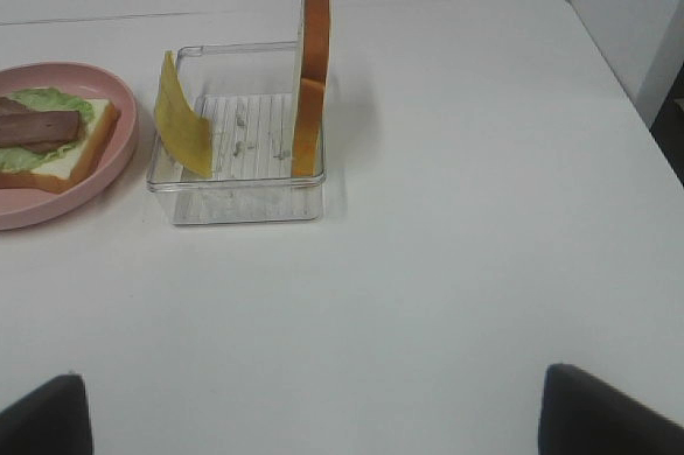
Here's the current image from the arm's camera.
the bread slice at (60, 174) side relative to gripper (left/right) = left
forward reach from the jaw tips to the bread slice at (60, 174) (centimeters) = 37.5
